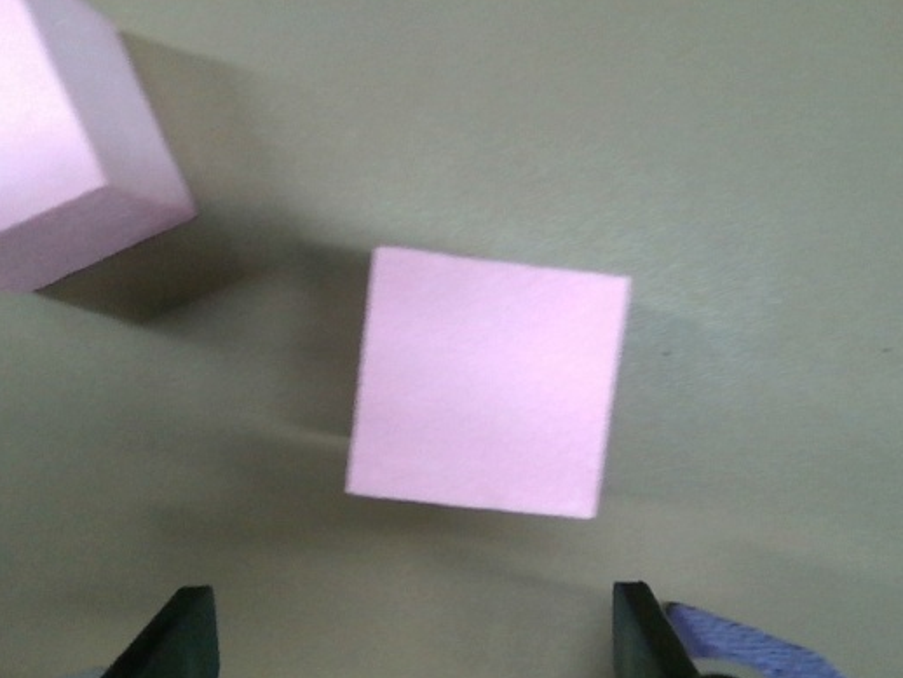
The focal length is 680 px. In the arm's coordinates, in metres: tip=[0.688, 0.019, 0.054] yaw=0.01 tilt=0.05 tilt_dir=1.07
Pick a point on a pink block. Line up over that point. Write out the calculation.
Pink block: pixel (488, 365)
Going straight down, the gripper lands at: (421, 517)
Offset right in the image ~ 0.020 m
Offset up in the image ~ 0.056 m
Image right, in the arm's axes = (cos(yaw), sin(yaw)) = (cos(0.01), sin(0.01)) = (1.000, 0.010)
Image up, in the arm's axes = (-sin(yaw), cos(yaw)) = (-0.010, 1.000)
Move = offset right * image right + offset up * image up = 0.020 * (1.000, 0.010) + 0.056 * (-0.010, 1.000) = (0.019, 0.056) m
Goal = tip + move = (0.688, 0.019) + (0.019, 0.056) = (0.707, 0.075) m
Length of the move = sqrt(0.019**2 + 0.056**2) = 0.059 m
Lined up before the move (within 0.02 m)? 0.059 >= 0.02, so no
